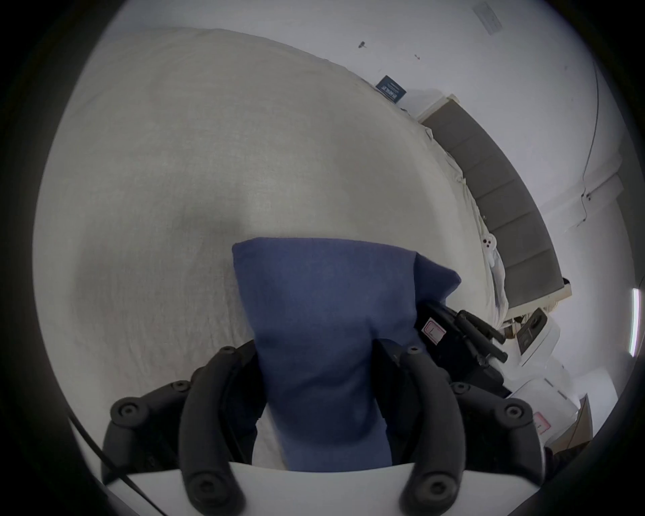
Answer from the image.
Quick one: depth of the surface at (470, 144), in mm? about 631 millimeters
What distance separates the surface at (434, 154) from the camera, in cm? about 56.3 centimeters
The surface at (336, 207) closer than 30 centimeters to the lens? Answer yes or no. yes
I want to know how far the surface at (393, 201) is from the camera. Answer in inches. about 9.7 inches
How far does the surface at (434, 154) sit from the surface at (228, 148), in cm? about 72.1 centimeters
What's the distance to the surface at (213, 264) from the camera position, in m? about 0.098 meters
